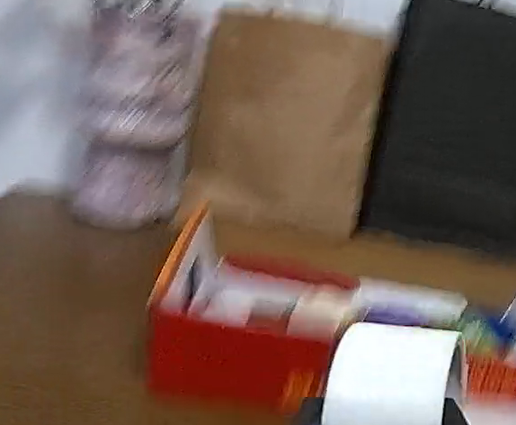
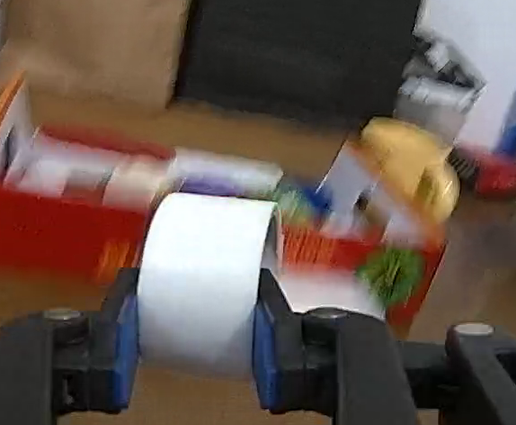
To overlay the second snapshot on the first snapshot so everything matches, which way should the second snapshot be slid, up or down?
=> down
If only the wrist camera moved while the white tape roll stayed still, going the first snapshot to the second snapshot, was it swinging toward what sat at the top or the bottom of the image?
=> the bottom
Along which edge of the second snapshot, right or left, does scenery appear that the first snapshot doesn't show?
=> right
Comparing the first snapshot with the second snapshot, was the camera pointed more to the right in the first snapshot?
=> no
